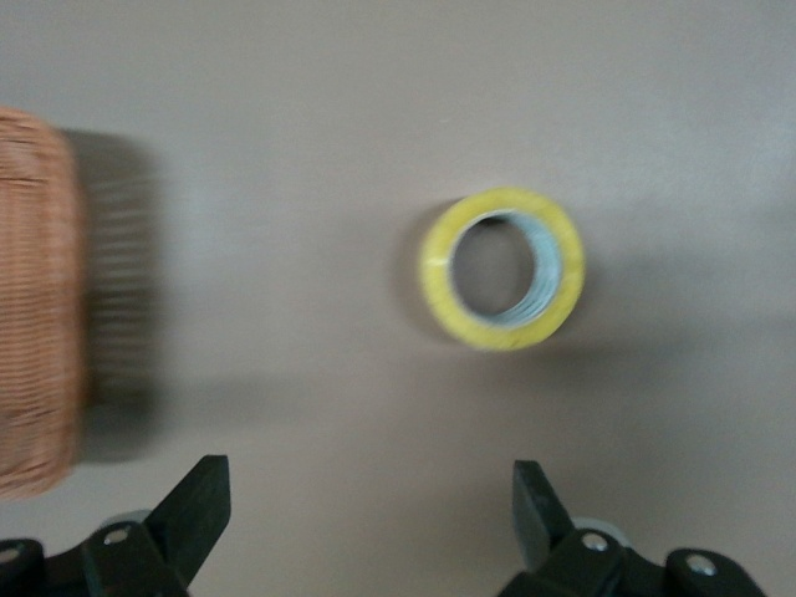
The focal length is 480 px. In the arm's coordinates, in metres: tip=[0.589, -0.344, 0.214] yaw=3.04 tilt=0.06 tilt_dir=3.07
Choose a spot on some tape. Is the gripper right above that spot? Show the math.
Tape: pixel (549, 230)
Where the gripper would land: (373, 361)
Error right in the picture ≈ 0.127 m
Error up in the picture ≈ 0.096 m
Picture right, in the arm's axes = (cos(yaw), sin(yaw)) = (cos(3.04), sin(3.04)) = (-0.995, 0.101)
Picture up, in the arm's axes = (-sin(yaw), cos(yaw)) = (-0.101, -0.995)
Move = error right × picture right + error up × picture up = 0.127 × (-0.995, 0.101) + 0.096 × (-0.101, -0.995) = (-0.136, -0.083) m
New position = tip + move = (0.589, -0.344) + (-0.136, -0.083) = (0.453, -0.427) m
Distance to move = √((-0.136)² + (-0.083)²) = 0.159 m
Lined up (within 0.02 m)? 0.159 ≥ 0.02, so no
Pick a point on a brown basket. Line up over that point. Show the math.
Brown basket: pixel (40, 208)
Where the gripper would land: (373, 361)
Error right in the picture ≈ -0.234 m
Error up in the picture ≈ 0.120 m
Picture right, in the arm's axes = (cos(yaw), sin(yaw)) = (cos(3.04), sin(3.04)) = (-0.995, 0.101)
Picture up, in the arm's axes = (-sin(yaw), cos(yaw)) = (-0.101, -0.995)
Move = error right × picture right + error up × picture up = -0.234 × (-0.995, 0.101) + 0.120 × (-0.101, -0.995) = (0.221, -0.143) m
New position = tip + move = (0.589, -0.344) + (0.221, -0.143) = (0.810, -0.487) m
Distance to move = √(0.221² + (-0.143)²) = 0.263 m
Lined up already (within 0.02 m)? 0.263 ≥ 0.02, so no
